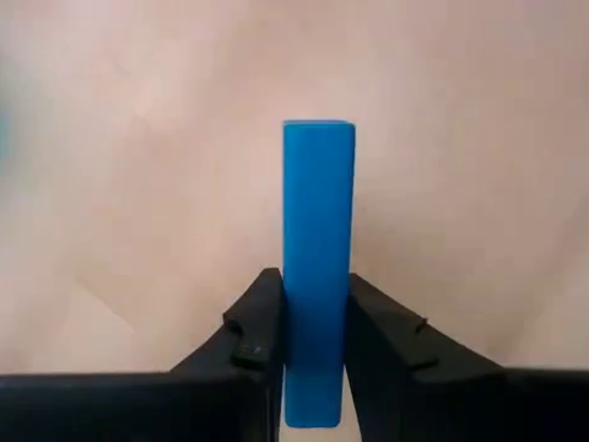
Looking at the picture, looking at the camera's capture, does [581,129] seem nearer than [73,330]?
Yes

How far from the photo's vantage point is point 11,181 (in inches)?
8.15

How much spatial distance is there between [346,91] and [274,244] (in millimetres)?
80

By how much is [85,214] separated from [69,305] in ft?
0.159

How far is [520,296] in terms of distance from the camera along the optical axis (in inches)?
7.06

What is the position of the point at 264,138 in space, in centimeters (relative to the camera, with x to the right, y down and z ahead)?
(-1.5, -4.0, 19.3)

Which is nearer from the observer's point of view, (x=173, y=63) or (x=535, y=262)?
(x=535, y=262)

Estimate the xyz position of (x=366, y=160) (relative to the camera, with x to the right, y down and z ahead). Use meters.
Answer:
(0.033, -0.028, 0.188)

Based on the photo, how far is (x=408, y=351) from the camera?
6.4cm

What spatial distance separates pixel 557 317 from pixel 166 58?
0.220 meters

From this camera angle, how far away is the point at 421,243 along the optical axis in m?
0.184

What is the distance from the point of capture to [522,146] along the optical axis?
0.182m

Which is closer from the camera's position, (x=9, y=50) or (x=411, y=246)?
(x=411, y=246)

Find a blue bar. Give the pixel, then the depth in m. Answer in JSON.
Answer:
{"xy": [317, 265], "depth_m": 0.087}

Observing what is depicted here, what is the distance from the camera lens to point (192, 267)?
0.195 meters

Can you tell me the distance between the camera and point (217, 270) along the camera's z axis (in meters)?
0.194

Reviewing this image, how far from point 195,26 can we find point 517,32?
0.151 metres

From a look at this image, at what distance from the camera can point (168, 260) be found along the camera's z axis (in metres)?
0.196
